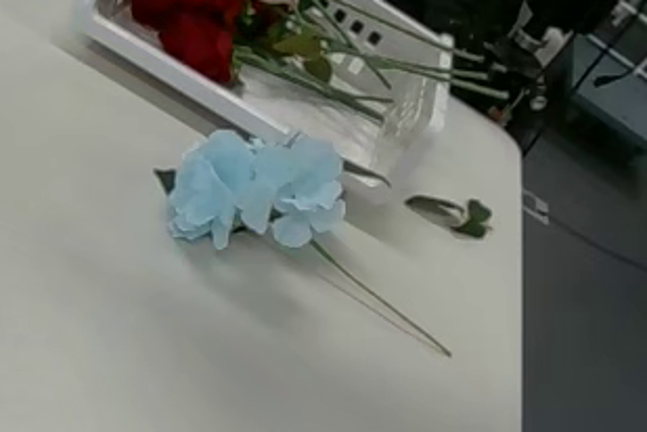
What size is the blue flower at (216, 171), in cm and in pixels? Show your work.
True size ~ 9.4 cm
Opposite edges: (190, 241), (232, 133)
Size in the image = sqrt((232 - 190)**2 + (241 - 133)**2) = 116 px
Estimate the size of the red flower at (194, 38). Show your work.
True size ~ 7.7 cm
Opposite edges: (167, 22), (231, 60)
Size in the image = sqrt((231 - 167)**2 + (60 - 22)**2) = 74 px
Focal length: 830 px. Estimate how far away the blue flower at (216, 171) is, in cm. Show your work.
Depth = focal length * true size / size in the image = 830 * 9.4 / 116 = 67.3 cm
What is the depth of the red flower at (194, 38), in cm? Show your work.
Depth = focal length * true size / size in the image = 830 * 7.7 / 74 = 86.4 cm
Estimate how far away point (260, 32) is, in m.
0.92
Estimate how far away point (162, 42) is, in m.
0.83
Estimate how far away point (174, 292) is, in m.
0.63
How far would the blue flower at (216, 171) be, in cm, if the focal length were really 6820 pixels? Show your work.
Depth = focal length * true size / size in the image = 6820 * 9.4 / 116 = 552.7 cm
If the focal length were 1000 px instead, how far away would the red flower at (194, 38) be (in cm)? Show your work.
Depth = focal length * true size / size in the image = 1000 * 7.7 / 74 = 104.1 cm
